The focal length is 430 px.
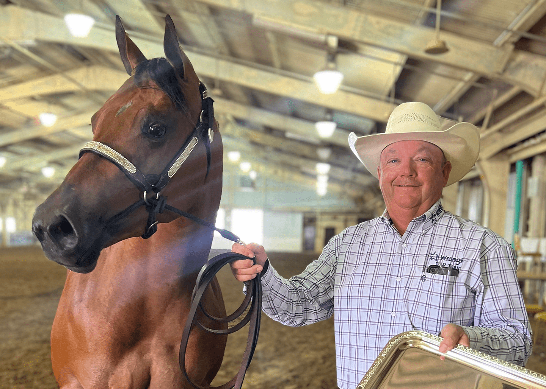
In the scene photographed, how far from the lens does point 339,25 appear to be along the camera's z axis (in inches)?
221

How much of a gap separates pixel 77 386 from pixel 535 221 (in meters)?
7.88

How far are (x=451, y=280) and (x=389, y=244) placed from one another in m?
0.29

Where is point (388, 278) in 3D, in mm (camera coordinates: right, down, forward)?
(464, 338, 1725)

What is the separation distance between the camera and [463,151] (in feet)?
6.26

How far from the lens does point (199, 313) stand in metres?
1.58

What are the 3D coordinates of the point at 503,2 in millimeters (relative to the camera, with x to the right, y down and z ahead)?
(2458, -2049, 4578)

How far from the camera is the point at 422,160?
1.77 meters

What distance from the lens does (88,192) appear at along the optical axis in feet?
3.88

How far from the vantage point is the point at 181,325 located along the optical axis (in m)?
1.51

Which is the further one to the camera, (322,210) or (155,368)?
(322,210)

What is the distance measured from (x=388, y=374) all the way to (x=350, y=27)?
516cm

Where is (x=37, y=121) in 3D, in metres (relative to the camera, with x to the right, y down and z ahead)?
(-7.66, -2.38, 13.97)

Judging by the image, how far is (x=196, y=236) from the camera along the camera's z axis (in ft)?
5.14

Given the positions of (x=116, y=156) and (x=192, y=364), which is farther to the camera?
(x=192, y=364)

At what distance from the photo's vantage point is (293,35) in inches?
232

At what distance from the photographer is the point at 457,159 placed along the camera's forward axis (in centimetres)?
195

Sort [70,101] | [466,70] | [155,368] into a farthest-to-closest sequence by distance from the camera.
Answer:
[70,101] > [466,70] > [155,368]

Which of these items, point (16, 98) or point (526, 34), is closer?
point (526, 34)

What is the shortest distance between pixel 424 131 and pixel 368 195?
20.9m

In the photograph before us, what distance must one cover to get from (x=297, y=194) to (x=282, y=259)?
925 cm

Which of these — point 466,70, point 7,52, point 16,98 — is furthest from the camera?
point 16,98

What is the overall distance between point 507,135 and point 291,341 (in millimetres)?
4945
